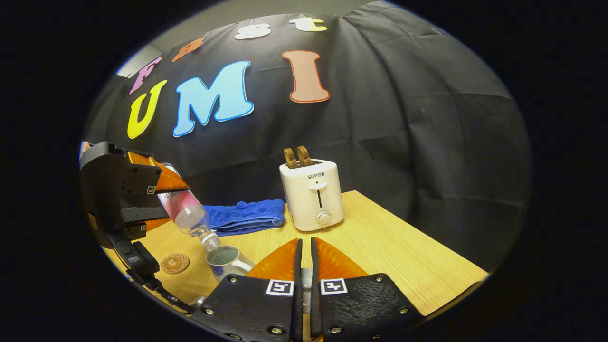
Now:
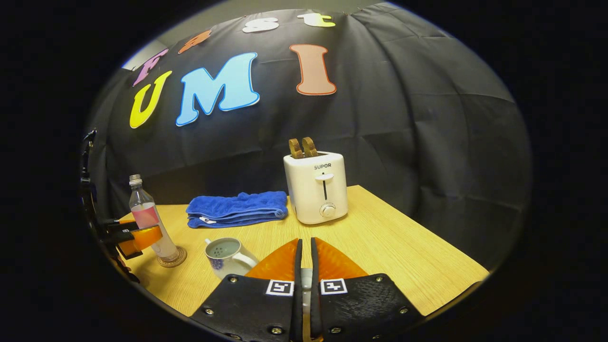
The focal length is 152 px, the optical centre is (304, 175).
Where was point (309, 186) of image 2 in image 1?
[304, 195]
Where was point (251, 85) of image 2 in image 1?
[244, 95]
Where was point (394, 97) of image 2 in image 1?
[387, 101]
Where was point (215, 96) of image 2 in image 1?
[210, 106]
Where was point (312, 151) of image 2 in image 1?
[307, 160]
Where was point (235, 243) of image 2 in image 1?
[234, 251]
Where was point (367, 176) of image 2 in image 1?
[363, 181]
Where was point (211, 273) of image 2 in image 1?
[212, 278]
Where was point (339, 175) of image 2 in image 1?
[333, 183]
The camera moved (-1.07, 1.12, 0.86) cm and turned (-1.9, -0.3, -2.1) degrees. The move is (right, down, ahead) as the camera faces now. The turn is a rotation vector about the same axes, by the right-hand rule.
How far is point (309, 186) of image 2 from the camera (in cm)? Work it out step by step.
Match in image 1: (304, 195)
Lens distortion: small
Without the rotation = (304, 195) rotated by (1.9, 0.3, 2.1) degrees = (304, 190)
Parallax in x = 304 - 309 = -5 px, too small to triangulate
Depth ~ 30.2 cm
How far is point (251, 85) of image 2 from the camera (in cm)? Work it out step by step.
Match in image 1: (244, 95)
Lens distortion: too large to triangulate
Depth ~ 43.1 cm
